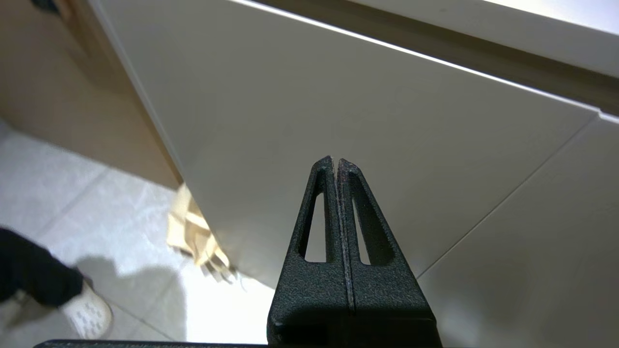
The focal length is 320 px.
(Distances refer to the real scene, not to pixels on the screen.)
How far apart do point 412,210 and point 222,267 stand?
0.696 metres

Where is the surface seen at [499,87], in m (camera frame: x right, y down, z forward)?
(0.150, -0.072, 0.247)

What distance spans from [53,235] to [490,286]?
52.69 inches

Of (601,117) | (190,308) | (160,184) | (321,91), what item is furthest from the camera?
(160,184)

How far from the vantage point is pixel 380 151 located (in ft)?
1.207

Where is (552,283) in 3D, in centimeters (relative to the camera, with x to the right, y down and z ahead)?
(31.7, 13.9, 40.7)

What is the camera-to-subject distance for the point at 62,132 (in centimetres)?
110.5

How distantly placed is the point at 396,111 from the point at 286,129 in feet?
0.522

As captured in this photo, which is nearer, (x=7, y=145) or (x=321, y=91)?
(x=321, y=91)

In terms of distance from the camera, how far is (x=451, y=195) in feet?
1.216

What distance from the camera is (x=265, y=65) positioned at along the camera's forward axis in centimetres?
34.7

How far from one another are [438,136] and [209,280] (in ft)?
2.960

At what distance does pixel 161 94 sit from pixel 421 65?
40.9 cm

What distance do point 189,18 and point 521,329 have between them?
700 millimetres

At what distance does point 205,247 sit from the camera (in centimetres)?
93.7

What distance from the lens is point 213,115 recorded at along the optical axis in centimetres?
47.3

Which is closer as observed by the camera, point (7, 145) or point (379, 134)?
point (379, 134)

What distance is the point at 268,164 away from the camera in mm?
509

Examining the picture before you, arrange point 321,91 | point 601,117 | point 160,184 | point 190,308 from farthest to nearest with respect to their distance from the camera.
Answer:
1. point 160,184
2. point 190,308
3. point 321,91
4. point 601,117

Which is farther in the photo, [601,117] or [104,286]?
[104,286]

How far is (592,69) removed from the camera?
20.8 centimetres

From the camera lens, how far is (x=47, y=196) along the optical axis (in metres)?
1.178

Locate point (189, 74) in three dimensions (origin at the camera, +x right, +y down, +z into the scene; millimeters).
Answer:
(-164, -141, 423)
